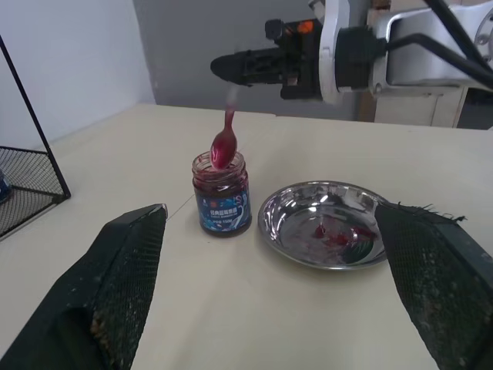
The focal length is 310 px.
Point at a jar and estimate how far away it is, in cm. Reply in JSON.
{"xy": [221, 189], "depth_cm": 29.0}
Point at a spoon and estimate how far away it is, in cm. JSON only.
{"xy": [223, 148], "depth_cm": 27.7}
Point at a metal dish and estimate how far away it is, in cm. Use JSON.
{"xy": [319, 223], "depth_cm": 31.9}
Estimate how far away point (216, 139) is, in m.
0.278
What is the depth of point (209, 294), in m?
0.265
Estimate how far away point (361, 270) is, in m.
0.272
